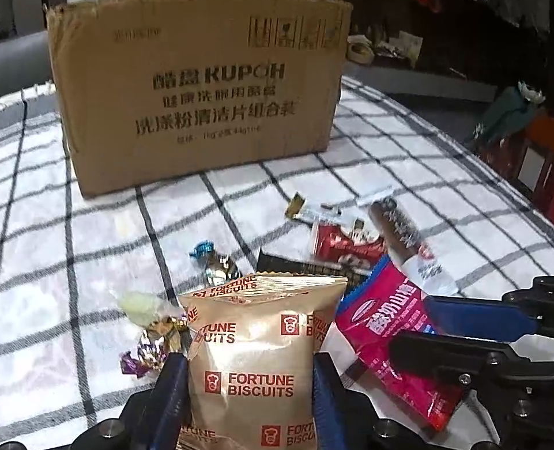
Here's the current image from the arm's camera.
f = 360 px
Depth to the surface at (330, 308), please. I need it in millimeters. 121
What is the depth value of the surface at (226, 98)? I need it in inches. 10.3
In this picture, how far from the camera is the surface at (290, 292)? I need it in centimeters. 12.0
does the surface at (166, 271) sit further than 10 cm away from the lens yes
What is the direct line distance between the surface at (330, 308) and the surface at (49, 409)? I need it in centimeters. 14.7
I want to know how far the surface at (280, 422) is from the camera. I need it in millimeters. 96
